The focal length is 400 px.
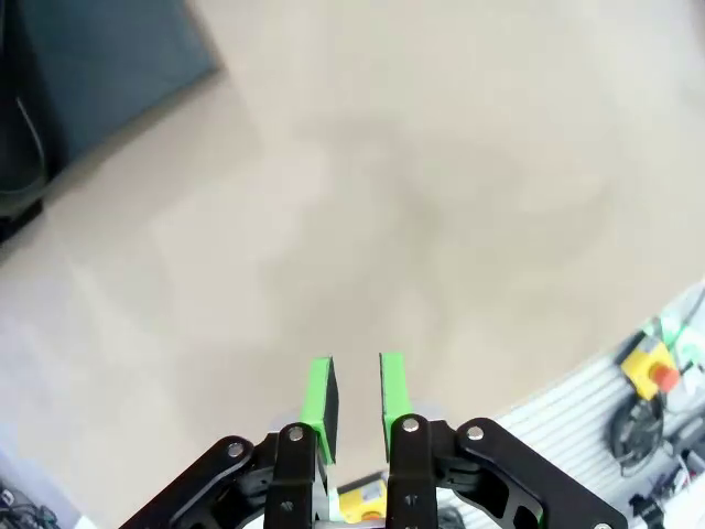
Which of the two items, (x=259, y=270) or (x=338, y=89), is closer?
(x=338, y=89)

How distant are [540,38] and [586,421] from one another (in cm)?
58.1

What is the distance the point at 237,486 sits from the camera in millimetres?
90

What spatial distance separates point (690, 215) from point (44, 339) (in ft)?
2.409

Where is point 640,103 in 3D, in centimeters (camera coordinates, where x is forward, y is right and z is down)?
(30.9, 29.5, -17.2)

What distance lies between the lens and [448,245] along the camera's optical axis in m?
0.335

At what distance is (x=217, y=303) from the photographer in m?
0.336

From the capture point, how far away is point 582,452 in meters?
0.578

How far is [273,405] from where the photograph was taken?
0.362 meters

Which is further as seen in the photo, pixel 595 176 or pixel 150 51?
pixel 595 176

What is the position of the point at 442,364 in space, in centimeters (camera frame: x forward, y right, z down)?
(36.2, 8.3, 8.7)

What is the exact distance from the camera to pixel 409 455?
0.089 meters

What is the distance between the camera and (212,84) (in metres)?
0.292

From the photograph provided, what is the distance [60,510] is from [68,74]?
8.075 feet

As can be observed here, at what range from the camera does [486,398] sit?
1.230 feet

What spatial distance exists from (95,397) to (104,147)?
258 mm

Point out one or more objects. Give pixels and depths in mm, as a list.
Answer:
- stand [111, 66]: 218 mm

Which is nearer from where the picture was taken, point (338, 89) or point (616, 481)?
point (338, 89)
